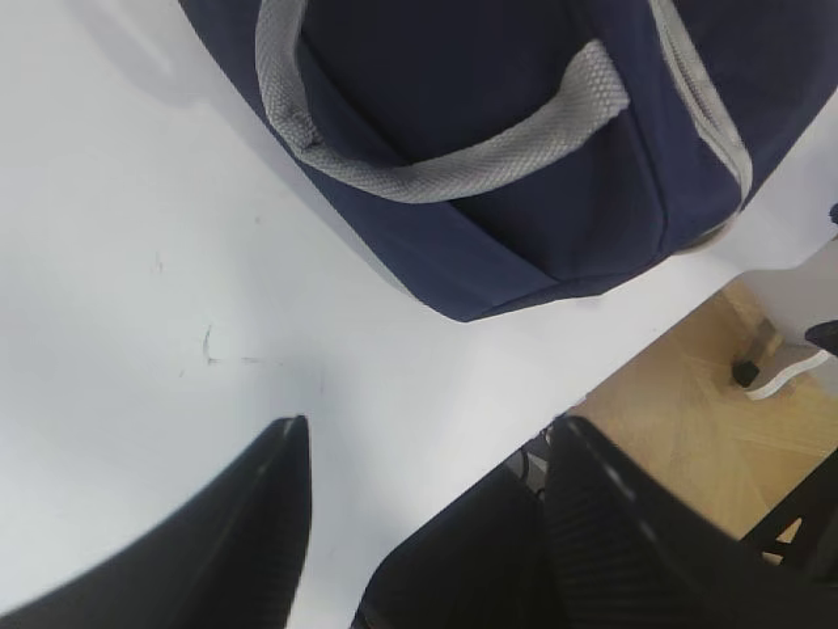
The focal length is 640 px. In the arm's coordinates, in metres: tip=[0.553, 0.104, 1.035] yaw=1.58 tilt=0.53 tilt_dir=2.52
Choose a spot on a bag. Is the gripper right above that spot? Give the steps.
Bag: at (521, 153)
Going straight down, the gripper lands at: (276, 372)
Offset right in the image ≈ 0.049 m
Offset up in the image ≈ 0.078 m
Image right, in the arm's axes = (cos(yaw), sin(yaw)) = (cos(1.58), sin(1.58)) = (-0.009, 1.000)
Image up, in the arm's axes = (-sin(yaw), cos(yaw)) = (-1.000, -0.009)
Move = offset right × image right + offset up × image up = 0.049 × (-0.009, 1.000) + 0.078 × (-1.000, -0.009) = (-0.078, 0.048) m
Goal = tip + move = (0.553, 0.104) + (-0.078, 0.048) = (0.475, 0.152) m
Length of the move = √((-0.078)² + 0.048²) = 0.092 m
Lined up (within 0.02 m)? 0.092 ≥ 0.02, so no
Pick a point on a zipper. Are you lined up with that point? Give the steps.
Zipper: at (714, 123)
Going straight down, the gripper lands at: (276, 372)
Offset right in the image ≈ 0.101 m
Offset up in the image ≈ 0.086 m
Image right, in the arm's axes = (cos(yaw), sin(yaw)) = (cos(1.58), sin(1.58)) = (-0.009, 1.000)
Image up, in the arm's axes = (-sin(yaw), cos(yaw)) = (-1.000, -0.009)
Move = offset right × image right + offset up × image up = 0.101 × (-0.009, 1.000) + 0.086 × (-1.000, -0.009) = (-0.087, 0.100) m
Goal = tip + move = (0.553, 0.104) + (-0.087, 0.100) = (0.466, 0.204) m
Length of the move = √((-0.087)² + 0.100²) = 0.133 m
Lined up (within 0.02 m)? 0.133 ≥ 0.02, so no
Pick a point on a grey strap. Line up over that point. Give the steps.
Grey strap: at (592, 97)
Going straight down, the gripper lands at: (276, 372)
Offset right in the image ≈ 0.055 m
Offset up in the image ≈ 0.085 m
Image right, in the arm's axes = (cos(yaw), sin(yaw)) = (cos(1.58), sin(1.58)) = (-0.009, 1.000)
Image up, in the arm's axes = (-sin(yaw), cos(yaw)) = (-1.000, -0.009)
Move = offset right × image right + offset up × image up = 0.055 × (-0.009, 1.000) + 0.085 × (-1.000, -0.009) = (-0.085, 0.054) m
Goal = tip + move = (0.553, 0.104) + (-0.085, 0.054) = (0.468, 0.158) m
Length of the move = √((-0.085)² + 0.054²) = 0.101 m
Lined up before the move (within 0.02 m)? 0.101 ≥ 0.02, so no
